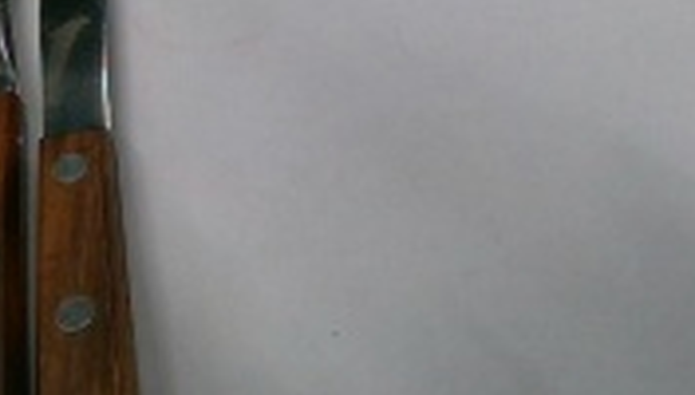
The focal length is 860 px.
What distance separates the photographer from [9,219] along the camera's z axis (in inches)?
5.60

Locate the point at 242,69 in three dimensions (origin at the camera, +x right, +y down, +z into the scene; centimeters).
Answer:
(-2.1, -2.5, 16.6)

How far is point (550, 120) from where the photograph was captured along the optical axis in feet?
0.51

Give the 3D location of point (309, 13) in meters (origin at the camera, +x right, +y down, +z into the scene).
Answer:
(-0.008, -0.038, 0.172)

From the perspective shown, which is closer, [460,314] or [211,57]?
[460,314]

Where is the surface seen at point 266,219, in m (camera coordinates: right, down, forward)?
(-0.014, 0.003, 0.149)

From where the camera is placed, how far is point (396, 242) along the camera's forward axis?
0.14 meters

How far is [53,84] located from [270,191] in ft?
0.15

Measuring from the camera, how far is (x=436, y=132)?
15.6 cm

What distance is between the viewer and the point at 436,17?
0.17m

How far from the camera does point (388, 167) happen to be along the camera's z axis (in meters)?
0.15

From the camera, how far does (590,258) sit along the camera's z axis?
0.467 feet

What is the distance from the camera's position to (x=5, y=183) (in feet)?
0.48

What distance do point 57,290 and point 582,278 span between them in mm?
82

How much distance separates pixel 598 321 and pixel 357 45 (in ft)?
0.22

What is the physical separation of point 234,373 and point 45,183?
0.04 m

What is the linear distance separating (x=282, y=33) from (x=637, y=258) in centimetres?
7.8

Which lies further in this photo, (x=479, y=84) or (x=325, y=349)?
(x=479, y=84)

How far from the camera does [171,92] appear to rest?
0.538ft
